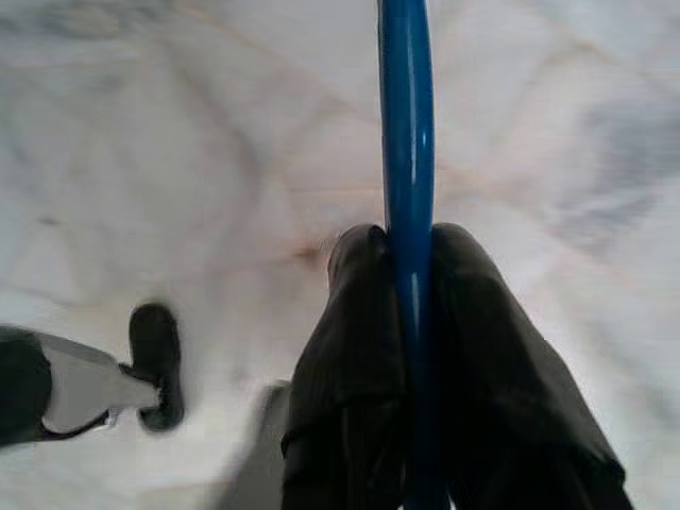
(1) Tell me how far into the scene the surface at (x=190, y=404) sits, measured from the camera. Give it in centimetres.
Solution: ~65.3cm
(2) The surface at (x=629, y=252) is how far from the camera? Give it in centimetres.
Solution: ~60.5cm
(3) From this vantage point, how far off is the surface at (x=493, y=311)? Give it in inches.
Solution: ~2.5in
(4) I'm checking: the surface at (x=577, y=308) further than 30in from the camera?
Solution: No
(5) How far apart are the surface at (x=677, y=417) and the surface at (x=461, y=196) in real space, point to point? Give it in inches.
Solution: ~16.9in
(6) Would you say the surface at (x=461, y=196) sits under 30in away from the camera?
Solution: Yes
